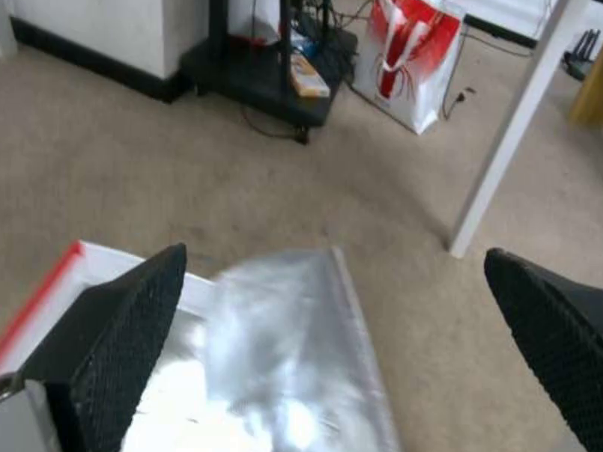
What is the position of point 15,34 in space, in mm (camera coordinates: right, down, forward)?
(-787, -395, 1002)

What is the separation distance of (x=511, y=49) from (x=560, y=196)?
1480 millimetres

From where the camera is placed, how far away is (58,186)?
0.70m

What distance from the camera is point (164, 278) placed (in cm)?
10.2

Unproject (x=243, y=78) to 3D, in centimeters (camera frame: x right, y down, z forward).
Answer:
(-15.9, -30.4, 100.8)

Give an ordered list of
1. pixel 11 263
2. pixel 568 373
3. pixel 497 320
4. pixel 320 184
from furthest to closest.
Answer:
pixel 320 184, pixel 497 320, pixel 11 263, pixel 568 373

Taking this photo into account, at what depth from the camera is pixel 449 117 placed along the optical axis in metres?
1.37

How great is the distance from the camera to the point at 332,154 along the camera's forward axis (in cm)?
100.8

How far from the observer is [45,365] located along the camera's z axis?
69mm

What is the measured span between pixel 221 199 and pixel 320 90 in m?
0.40

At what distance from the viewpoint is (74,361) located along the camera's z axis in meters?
0.07

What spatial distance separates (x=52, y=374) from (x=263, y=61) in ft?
3.63

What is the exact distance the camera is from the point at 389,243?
2.682 feet

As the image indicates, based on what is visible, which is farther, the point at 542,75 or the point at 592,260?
the point at 592,260

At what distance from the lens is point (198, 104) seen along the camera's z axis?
1.01 m

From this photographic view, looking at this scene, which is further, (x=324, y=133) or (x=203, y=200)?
(x=324, y=133)

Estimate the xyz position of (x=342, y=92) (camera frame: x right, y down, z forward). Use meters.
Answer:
(0.145, -0.353, 1.287)

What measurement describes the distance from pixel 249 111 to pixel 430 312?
65.3 cm

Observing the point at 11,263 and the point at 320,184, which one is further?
the point at 320,184

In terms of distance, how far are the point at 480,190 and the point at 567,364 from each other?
74.1cm

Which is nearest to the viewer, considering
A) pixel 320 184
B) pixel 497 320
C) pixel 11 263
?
pixel 11 263

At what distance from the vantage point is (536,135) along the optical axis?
1.47 m

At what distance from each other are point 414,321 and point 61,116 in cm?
85.5
